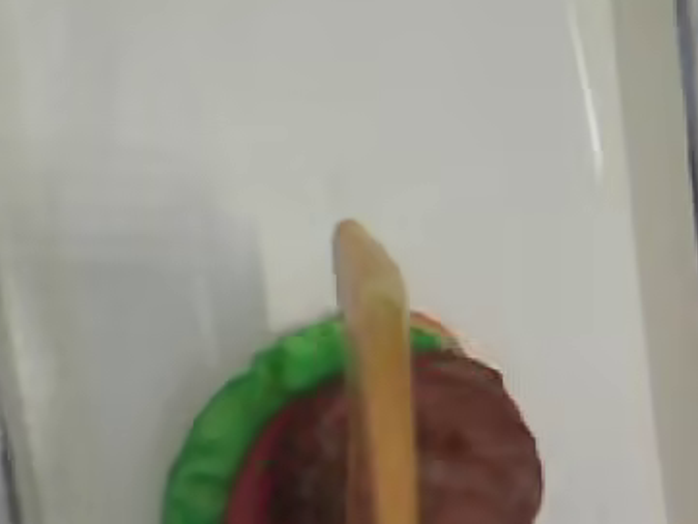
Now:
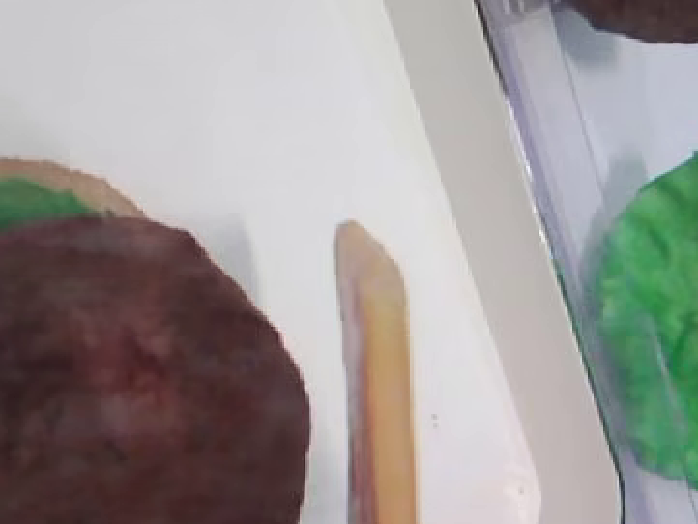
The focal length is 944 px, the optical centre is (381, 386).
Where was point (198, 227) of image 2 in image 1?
[483, 356]
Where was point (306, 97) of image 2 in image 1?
[567, 282]
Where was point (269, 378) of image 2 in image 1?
[523, 466]
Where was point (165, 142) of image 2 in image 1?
[475, 300]
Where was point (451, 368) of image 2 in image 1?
[626, 479]
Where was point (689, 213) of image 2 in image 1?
out of view
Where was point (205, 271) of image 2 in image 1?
[501, 396]
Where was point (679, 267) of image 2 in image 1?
out of view
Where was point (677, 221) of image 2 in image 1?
out of view
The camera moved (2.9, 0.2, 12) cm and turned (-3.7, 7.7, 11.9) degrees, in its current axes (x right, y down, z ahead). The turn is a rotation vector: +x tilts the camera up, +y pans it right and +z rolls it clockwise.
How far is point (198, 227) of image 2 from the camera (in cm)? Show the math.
In image 1: (483, 356)
Lens distortion: small
Corrected for the turn = (483, 356) rotated by (3.7, -7.7, -11.9) degrees = (342, 288)
Parallax in x = 342 - 198 = 144 px
Pixels from centre = 342 - 381 = -39 px
Depth = (focal length * move right - pixels from centre * move ahead) / parallax = (944 * 2.9 - (-39) * 12) / 144 = (2737.6 - (-468)) / 144 = 3205.6 / 144 = 22.3 cm
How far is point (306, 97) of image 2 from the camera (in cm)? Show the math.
In image 1: (567, 282)
Lens distortion: small
Corrected for the turn = (567, 282) rotated by (3.7, -7.7, -11.9) degrees = (408, 199)
Parallax in x = 408 - 306 = 102 px
Pixels from centre = 408 - 381 = 27 px
Depth = (focal length * move right - pixels from centre * move ahead) / parallax = (944 * 2.9 - 27 * 12) / 102 = (2737.6 - 324) / 102 = 2413.6 / 102 = 23.7 cm
